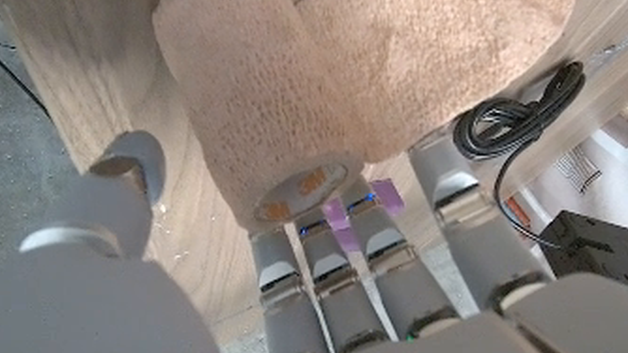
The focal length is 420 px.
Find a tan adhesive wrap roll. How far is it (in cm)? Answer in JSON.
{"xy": [271, 111], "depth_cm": 11.3}
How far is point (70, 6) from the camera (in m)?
0.133
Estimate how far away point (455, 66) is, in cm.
15.4
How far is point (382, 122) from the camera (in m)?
0.152
